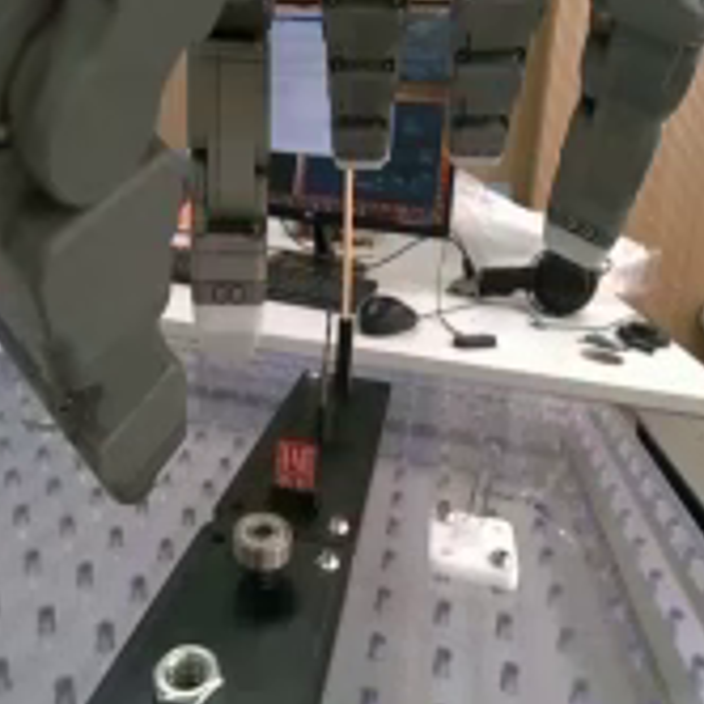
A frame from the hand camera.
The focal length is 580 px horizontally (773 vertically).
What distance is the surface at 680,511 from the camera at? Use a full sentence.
From where the picture was taken, the surface at 680,511 is about 13.1 in away.
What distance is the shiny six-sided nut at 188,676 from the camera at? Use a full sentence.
From where the picture was taken, the shiny six-sided nut at 188,676 is about 6.8 in away.
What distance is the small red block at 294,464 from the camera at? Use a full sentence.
From where the picture was taken, the small red block at 294,464 is about 11.1 in away.
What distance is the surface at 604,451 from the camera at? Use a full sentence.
From where the picture was taken, the surface at 604,451 is about 15.4 in away.
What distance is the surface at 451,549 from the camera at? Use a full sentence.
From where the picture was taken, the surface at 451,549 is about 10.4 in away.
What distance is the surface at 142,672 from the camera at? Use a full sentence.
From where the picture was taken, the surface at 142,672 is about 7.3 in away.
